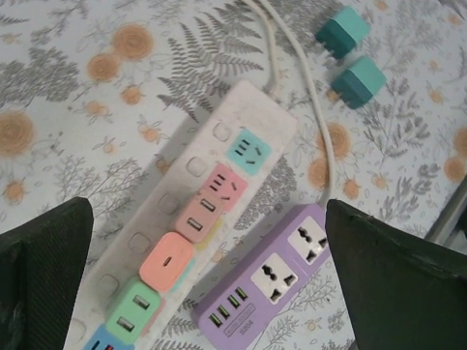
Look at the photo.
In image terms, the vertical direction the salmon plug at pixel (166,261) must move to reach the white power strip at pixel (251,104) is up.
Horizontal direction the salmon plug at pixel (166,261) must be moved in the image to align with the gripper: right.
The salmon plug at pixel (166,261) lies, in relation to the white power strip at pixel (251,104), on the left side of it in the image.
